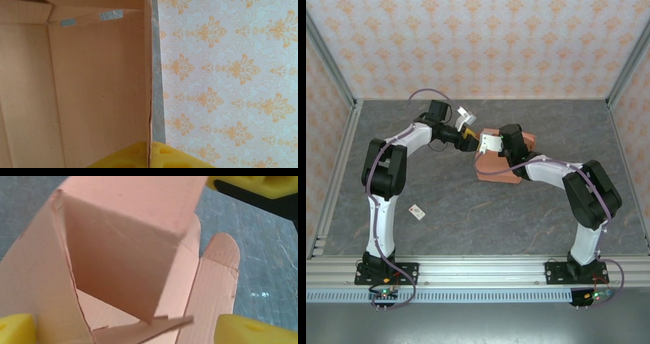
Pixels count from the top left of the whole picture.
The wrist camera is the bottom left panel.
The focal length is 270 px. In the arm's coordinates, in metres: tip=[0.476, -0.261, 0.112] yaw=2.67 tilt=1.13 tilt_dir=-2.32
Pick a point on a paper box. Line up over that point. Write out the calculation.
Paper box: at (131, 200)
Going straight down, the gripper lands at: (124, 326)
Offset right in the picture ≈ -0.016 m, ignoring height (the point only appears right of the landing spot because of the viewpoint)
Offset up in the picture ≈ 0.025 m
Picture right, in the arm's axes = (cos(yaw), sin(yaw)) = (cos(2.67), sin(2.67)) = (-0.891, 0.454)
Picture up, in the arm's axes = (-sin(yaw), cos(yaw)) = (-0.454, -0.891)
Move = offset right × picture right + offset up × picture up = -0.016 × (-0.891, 0.454) + 0.025 × (-0.454, -0.891) = (0.003, -0.030) m
Goal = tip + move = (0.476, -0.261) + (0.003, -0.030) = (0.479, -0.291) m
Distance to move = √(0.003² + (-0.030)²) = 0.030 m
Lined up already (within 0.02 m)? 0.030 ≥ 0.02, so no
